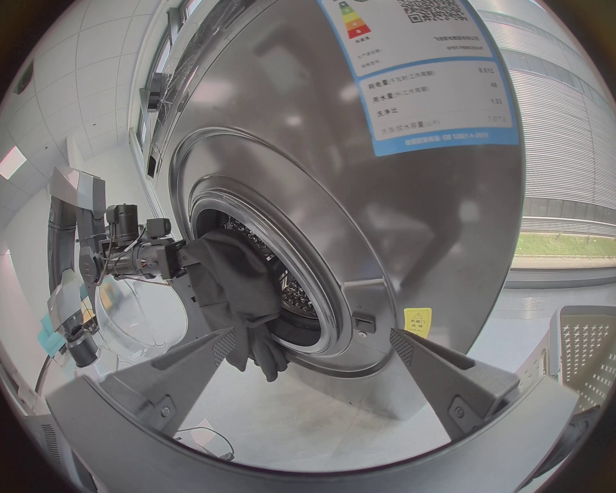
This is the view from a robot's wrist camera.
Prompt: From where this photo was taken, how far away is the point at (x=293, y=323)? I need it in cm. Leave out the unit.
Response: 36.1

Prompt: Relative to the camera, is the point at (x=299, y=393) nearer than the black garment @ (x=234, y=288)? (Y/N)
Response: N

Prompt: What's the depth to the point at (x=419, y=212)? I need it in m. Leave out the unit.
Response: 0.070

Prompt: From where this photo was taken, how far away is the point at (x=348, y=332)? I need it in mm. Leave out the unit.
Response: 171

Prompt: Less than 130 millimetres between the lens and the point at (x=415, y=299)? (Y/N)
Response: Y

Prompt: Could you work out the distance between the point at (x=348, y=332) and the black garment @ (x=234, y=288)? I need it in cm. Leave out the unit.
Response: 16.1

